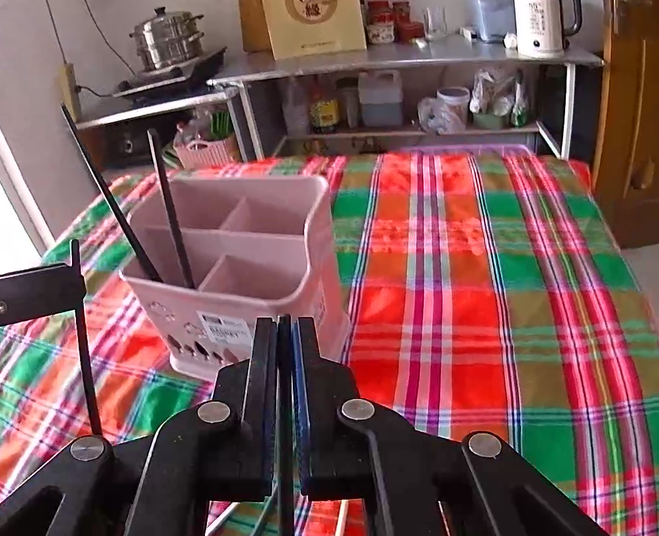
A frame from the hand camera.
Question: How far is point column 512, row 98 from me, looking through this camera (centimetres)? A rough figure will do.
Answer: Around 129 cm.

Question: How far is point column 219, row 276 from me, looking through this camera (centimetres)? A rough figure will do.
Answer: Around 29 cm.

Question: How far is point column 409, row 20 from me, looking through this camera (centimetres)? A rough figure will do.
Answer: Around 126 cm.

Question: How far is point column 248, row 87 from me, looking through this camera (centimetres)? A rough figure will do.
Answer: Around 116 cm.

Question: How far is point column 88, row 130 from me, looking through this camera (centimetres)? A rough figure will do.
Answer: Around 133 cm.

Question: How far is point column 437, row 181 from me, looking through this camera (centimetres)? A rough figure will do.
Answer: Around 52 cm.

